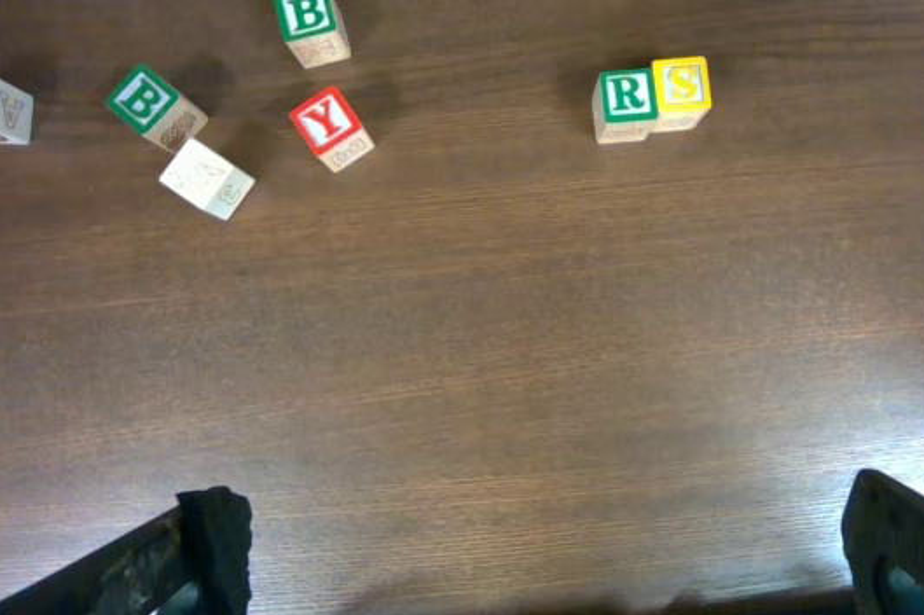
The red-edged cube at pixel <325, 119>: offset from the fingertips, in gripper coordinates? In the end effector's own frame, reaching the red-edged cube at pixel <325, 119> takes a move of 11.2 centimeters to the left, 3.3 centimeters up and 25.2 centimeters forward.
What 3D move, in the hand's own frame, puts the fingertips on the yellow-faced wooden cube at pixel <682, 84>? Measured from the fingertips in the tool frame, the yellow-faced wooden cube at pixel <682, 84> lies 8.4 centimeters to the right, 4.9 centimeters up and 26.7 centimeters forward.
